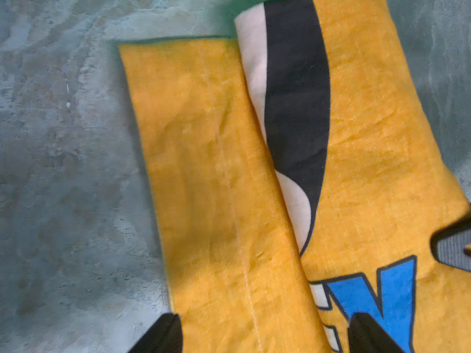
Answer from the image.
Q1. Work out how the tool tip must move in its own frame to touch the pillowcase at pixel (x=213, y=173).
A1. 3.2 centimetres to the left, 2.3 centimetres up, 7.5 centimetres forward

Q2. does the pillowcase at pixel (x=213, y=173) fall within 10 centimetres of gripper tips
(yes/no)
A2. yes

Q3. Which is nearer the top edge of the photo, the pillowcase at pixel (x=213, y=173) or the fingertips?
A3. the pillowcase at pixel (x=213, y=173)

